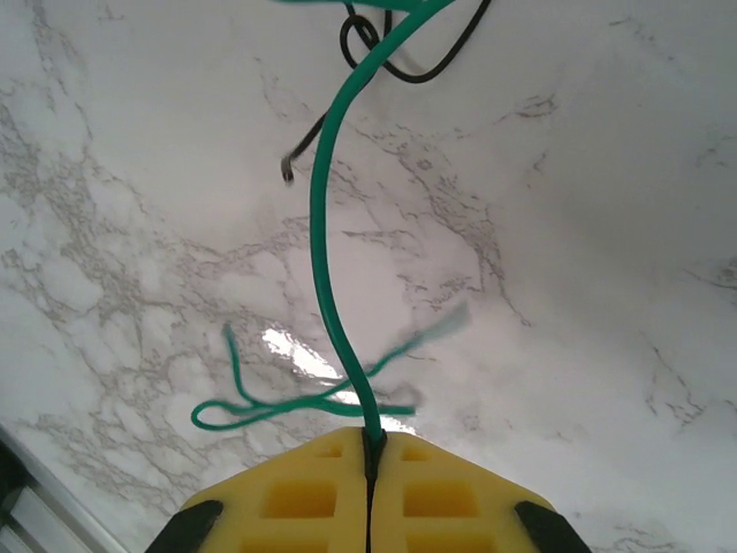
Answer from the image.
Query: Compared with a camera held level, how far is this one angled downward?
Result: 73°
